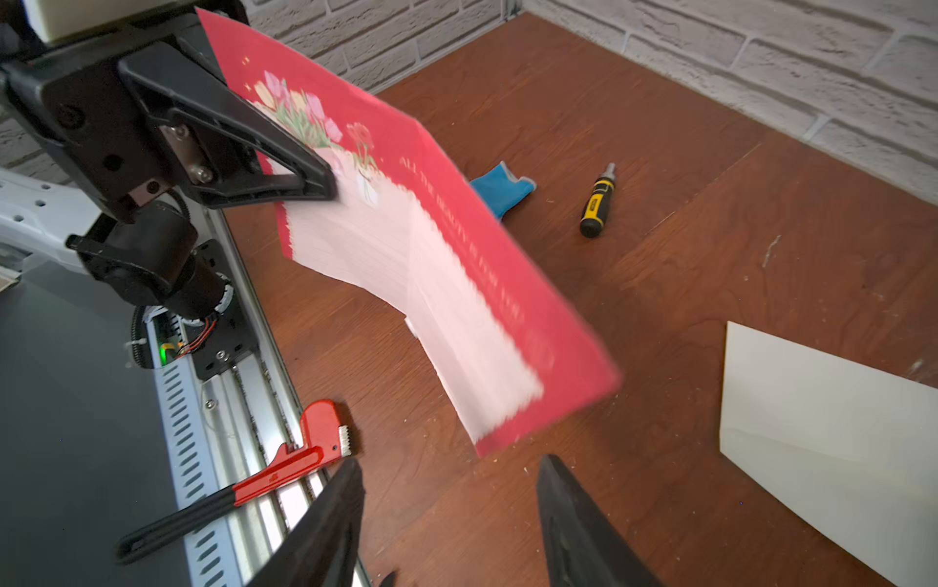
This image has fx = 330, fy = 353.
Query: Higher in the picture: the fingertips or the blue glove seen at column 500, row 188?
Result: The blue glove seen at column 500, row 188
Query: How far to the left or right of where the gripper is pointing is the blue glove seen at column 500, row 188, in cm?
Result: Right by 7.5 cm
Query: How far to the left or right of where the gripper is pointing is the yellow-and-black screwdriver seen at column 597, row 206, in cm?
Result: Right by 18.5 cm
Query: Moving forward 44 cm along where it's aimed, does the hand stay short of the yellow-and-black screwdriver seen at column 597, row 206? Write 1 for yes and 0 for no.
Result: 0
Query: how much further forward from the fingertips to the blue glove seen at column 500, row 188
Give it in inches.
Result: 15.9 in
